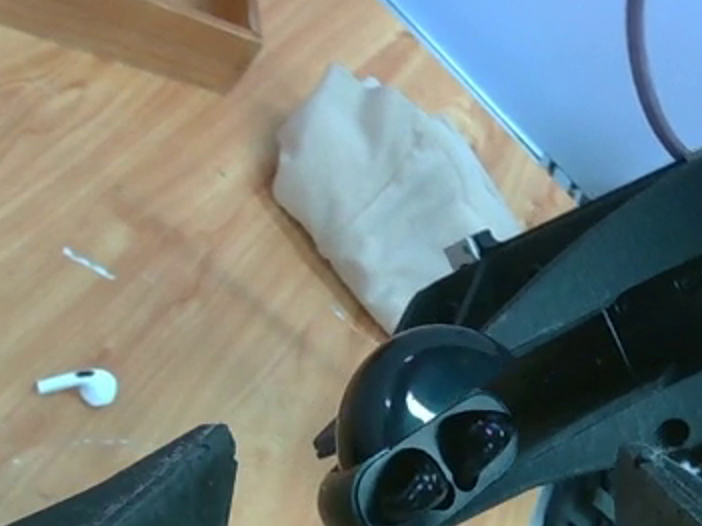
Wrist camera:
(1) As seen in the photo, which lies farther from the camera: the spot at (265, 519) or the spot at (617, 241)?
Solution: the spot at (265, 519)
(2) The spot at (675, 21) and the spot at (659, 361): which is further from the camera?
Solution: the spot at (675, 21)
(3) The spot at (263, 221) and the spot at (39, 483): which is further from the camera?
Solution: the spot at (263, 221)
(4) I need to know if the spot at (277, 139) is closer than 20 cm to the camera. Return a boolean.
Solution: false
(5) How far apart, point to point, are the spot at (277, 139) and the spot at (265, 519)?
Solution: roughly 22.4 cm
